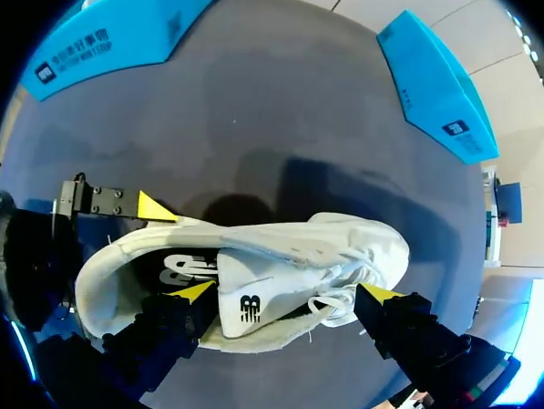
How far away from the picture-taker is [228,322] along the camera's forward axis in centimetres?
8.9

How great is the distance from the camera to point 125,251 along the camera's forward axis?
0.313 ft

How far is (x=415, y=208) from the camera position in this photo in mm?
253

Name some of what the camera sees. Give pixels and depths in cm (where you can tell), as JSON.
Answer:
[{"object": "dark insole", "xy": [169, 267], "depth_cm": 13.0}, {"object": "laces", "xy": [338, 300]}, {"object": "tongue", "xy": [248, 306], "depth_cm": 9.5}]

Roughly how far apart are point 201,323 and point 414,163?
36.4 cm

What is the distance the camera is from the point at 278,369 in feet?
0.571

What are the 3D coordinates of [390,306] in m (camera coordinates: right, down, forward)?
(0.051, 0.044, 0.063)

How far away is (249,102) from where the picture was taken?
0.201 m

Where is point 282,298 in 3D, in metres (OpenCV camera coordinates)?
(0.006, 0.054, 0.100)

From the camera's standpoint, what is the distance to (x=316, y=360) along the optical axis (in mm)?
187

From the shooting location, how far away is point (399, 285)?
231mm

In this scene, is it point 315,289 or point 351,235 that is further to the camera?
point 351,235

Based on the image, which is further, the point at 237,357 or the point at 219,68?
the point at 219,68

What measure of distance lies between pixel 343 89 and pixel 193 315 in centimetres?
31.4

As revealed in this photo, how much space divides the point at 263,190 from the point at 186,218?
0.081 m

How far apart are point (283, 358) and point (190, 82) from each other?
35.3cm

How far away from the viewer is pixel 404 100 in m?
0.269

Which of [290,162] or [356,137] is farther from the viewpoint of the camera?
[356,137]
